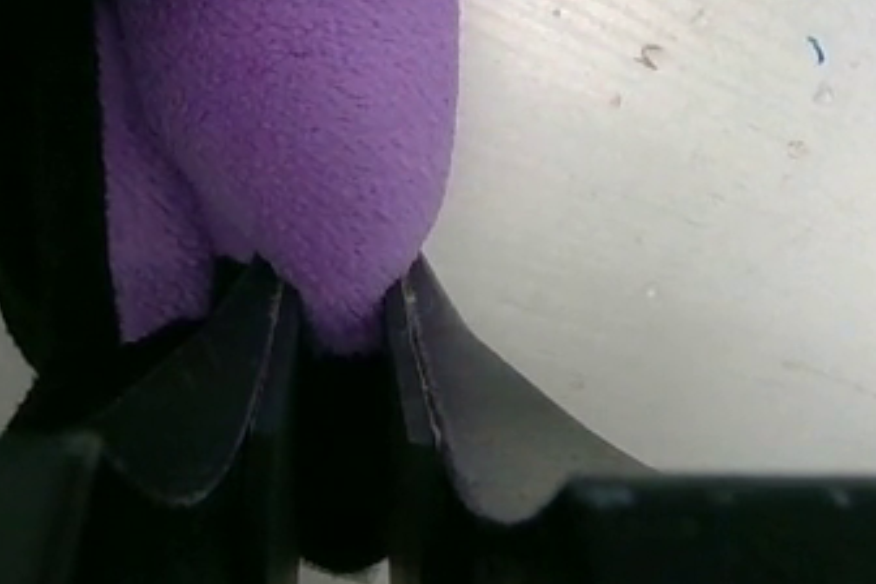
[INFO] TCP approach distance the purple towel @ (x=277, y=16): 1 centimetre
